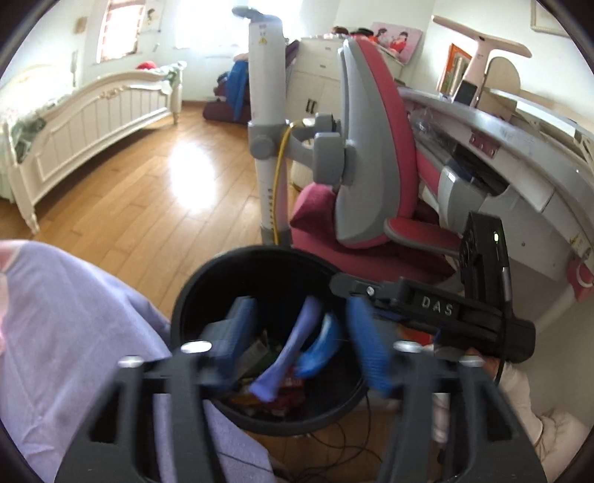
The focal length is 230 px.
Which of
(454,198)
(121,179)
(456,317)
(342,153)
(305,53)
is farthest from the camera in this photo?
(305,53)

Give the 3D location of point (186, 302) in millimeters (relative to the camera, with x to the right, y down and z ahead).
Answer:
(-140, 67, 255)

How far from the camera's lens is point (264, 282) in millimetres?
380

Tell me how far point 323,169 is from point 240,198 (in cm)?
90.5

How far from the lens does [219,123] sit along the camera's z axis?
2.052 m

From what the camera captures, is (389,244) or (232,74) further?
(232,74)

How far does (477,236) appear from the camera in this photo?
0.127 metres

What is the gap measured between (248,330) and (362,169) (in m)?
0.309

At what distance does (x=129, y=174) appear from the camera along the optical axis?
45.31 inches

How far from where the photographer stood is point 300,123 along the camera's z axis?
46.7 centimetres

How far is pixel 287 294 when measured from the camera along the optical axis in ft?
1.319

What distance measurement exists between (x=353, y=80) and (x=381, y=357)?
35.6 cm

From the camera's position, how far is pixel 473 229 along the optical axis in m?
0.132

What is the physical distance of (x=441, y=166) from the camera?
0.192 metres

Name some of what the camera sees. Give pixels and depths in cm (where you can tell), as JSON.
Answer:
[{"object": "black round trash bin", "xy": [193, 294], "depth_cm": 27.2}, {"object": "lilac cloth", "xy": [74, 334]}, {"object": "yellow cable", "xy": [277, 178]}, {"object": "desk", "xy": [520, 149]}, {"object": "white bed", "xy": [93, 119]}, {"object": "purple strip", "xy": [293, 349]}]

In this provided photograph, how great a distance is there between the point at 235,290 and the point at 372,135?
312 millimetres

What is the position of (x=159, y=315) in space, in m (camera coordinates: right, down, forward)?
(-0.173, 0.085, 0.240)

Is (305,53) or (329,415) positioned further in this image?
(305,53)
